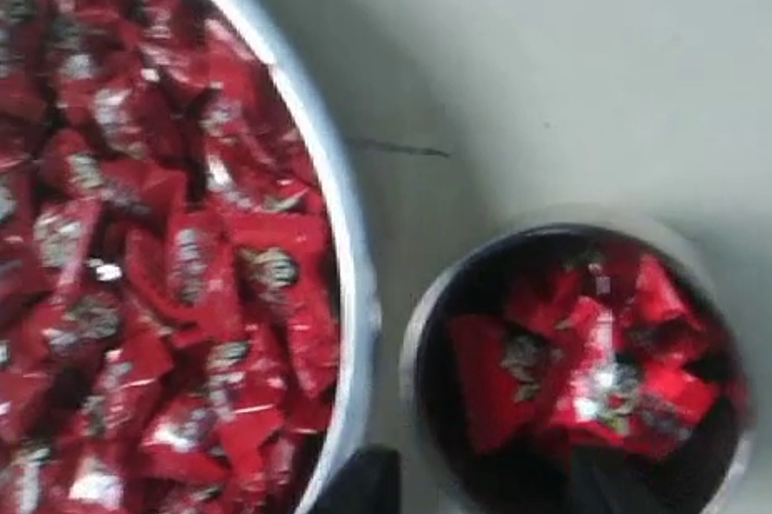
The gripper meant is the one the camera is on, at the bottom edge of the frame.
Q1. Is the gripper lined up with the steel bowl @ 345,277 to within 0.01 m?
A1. No

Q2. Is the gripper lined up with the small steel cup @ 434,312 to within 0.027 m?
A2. Yes

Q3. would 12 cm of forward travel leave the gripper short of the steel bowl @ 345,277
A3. No

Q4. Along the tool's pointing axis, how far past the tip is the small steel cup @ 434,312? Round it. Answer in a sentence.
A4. The along-axis distance from the fingertips to the small steel cup @ 434,312 works out to 5 cm.

